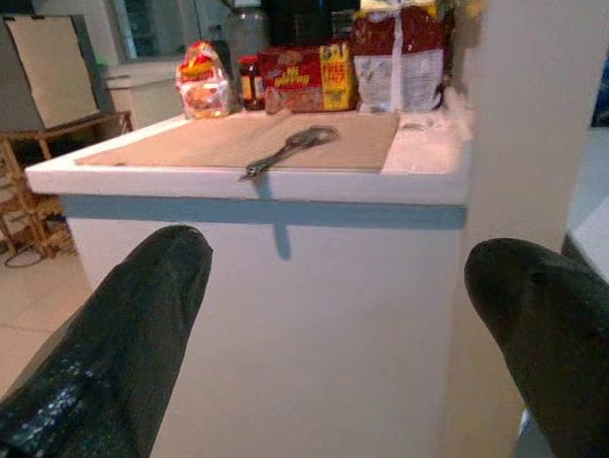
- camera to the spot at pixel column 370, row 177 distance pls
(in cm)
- Depth: 42.4 cm.
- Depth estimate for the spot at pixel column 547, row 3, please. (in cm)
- Close to 31.9 cm.
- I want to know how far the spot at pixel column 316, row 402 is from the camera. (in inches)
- Around 24.2 in.
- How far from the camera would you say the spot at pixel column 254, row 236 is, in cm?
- The spot at pixel column 254, row 236 sits about 51.3 cm away.
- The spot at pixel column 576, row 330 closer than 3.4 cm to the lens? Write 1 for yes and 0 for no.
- 0
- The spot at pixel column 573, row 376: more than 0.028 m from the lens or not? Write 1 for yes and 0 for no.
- 1
